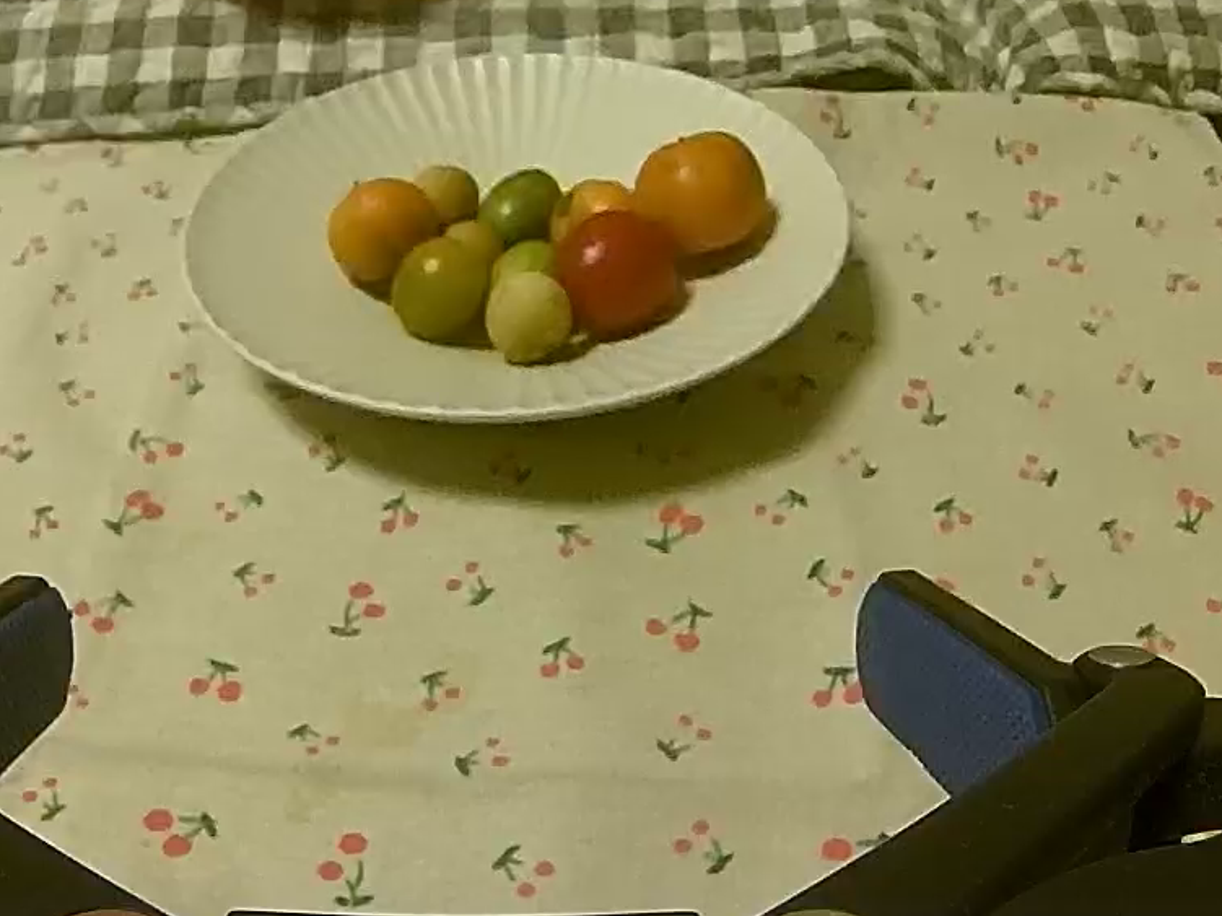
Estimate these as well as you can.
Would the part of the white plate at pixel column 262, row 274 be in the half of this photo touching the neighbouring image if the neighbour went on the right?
no
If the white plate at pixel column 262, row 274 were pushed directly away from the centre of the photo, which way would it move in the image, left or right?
left
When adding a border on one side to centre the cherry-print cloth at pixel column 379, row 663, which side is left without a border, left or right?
right
